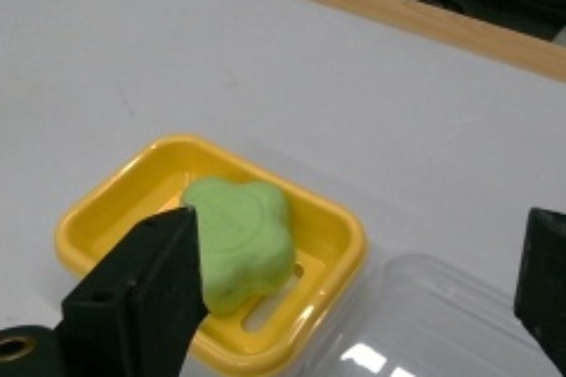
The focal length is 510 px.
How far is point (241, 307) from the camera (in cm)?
23.7
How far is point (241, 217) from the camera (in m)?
0.225
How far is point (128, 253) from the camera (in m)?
0.080
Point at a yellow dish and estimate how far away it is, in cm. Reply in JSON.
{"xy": [137, 194], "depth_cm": 26.7}
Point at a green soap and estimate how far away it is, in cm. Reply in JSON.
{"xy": [244, 234], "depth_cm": 21.9}
